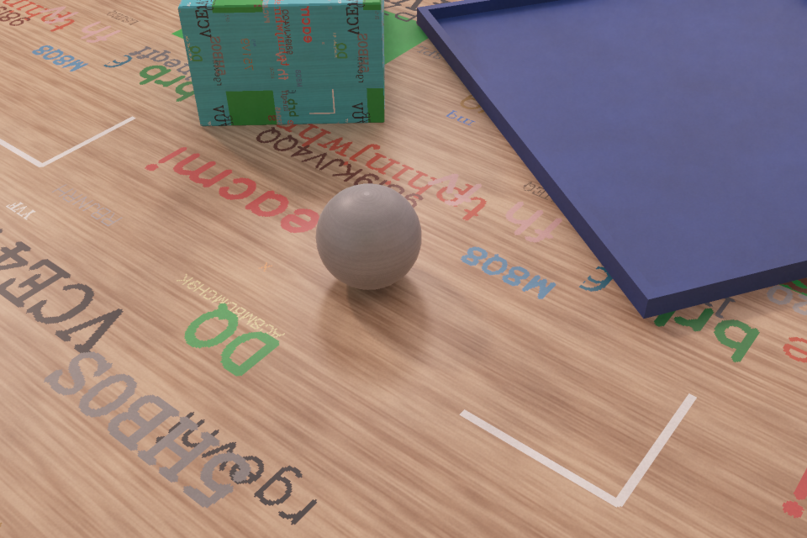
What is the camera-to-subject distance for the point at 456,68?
488 millimetres

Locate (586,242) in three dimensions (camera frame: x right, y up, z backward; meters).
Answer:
(0.080, 0.012, -0.376)

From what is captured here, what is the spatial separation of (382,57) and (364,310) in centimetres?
14.7

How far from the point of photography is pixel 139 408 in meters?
0.31

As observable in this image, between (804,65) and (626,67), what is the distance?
10.1 centimetres

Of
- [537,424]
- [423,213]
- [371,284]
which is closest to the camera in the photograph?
[537,424]

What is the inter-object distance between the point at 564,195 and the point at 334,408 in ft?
0.49

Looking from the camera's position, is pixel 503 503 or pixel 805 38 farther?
pixel 805 38

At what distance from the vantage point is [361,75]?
1.424ft

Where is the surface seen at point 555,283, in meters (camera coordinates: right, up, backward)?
(0.063, -0.006, -0.357)

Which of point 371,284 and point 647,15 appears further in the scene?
point 647,15

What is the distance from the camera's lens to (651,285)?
35.1 cm

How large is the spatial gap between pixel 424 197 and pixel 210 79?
127mm

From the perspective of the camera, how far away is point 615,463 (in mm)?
289

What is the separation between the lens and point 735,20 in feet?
1.75

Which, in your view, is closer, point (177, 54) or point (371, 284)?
point (371, 284)

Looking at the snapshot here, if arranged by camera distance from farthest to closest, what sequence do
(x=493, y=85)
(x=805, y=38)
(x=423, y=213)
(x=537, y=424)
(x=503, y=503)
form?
(x=805, y=38), (x=493, y=85), (x=423, y=213), (x=537, y=424), (x=503, y=503)

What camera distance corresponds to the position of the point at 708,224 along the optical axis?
14.97 inches

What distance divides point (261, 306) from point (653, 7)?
34.7 cm

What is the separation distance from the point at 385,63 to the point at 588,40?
12.3 cm

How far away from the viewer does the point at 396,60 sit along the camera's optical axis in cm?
50.6

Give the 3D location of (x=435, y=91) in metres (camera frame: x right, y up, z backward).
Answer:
(0.018, 0.099, -0.478)

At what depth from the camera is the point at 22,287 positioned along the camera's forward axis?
1.178 ft
